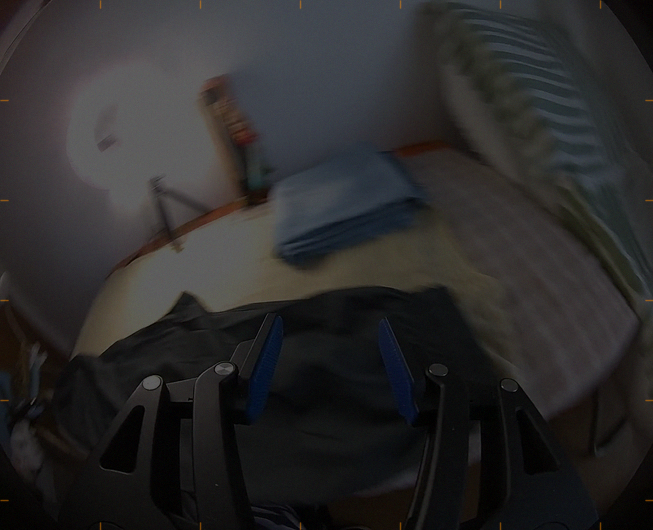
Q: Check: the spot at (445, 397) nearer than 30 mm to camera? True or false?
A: False.
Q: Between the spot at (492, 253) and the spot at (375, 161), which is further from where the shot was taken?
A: The spot at (375, 161).
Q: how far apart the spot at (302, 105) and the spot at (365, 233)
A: 370 mm.
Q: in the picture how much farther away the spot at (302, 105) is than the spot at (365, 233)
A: 149 mm.
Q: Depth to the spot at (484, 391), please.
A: 65 mm.
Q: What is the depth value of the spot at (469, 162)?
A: 448 mm.
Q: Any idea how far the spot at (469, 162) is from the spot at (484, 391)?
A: 522 mm.
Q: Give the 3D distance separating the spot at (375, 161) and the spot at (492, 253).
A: 266 mm.
